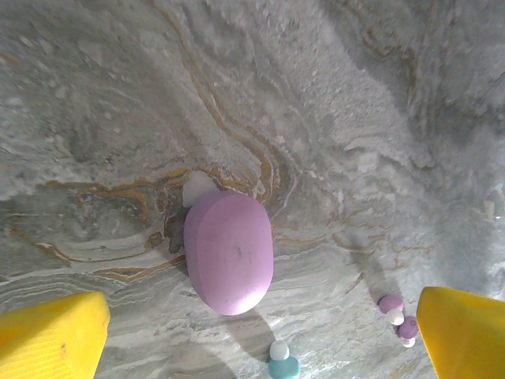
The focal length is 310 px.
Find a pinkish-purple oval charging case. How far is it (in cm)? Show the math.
Location: (229, 244)
Endpoints: (225, 192), (232, 314)
Apparent size = √((232 - 225)² + (314 - 192)²) = 122 px
True size ≈ 5.8 cm
Depth = focal length × true size / apparent size = 310 × 5.8 / 122 = 14.7 cm
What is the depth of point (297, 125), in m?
0.19
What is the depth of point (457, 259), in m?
0.33
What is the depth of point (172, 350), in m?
0.16
